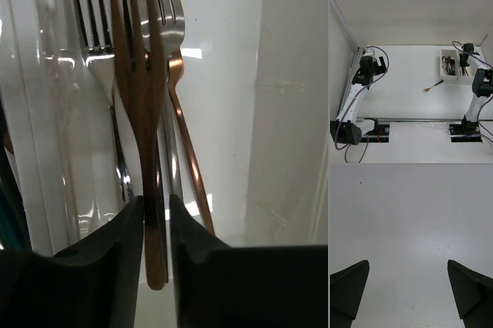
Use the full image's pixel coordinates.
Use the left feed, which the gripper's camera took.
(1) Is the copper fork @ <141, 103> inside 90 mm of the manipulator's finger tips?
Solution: Yep.
